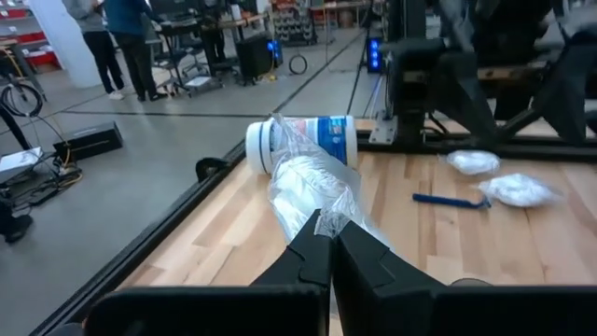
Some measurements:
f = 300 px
How much farther into the scene does the spot at pixel (64,29) lie than the spot at pixel (271,145)?
3.74 m
What's the distance to the spot at pixel (337,84) from the camera position?
3.81 m
Need the farther of the spot at pixel (355,15) and the white packet at pixel (312,182) from the camera.
the spot at pixel (355,15)
Please tell me the depth of the spot at pixel (0,217) as seen from the camera.
1.95 m
What is the distance between the camera and the spot at pixel (175,167)?
2.50 m
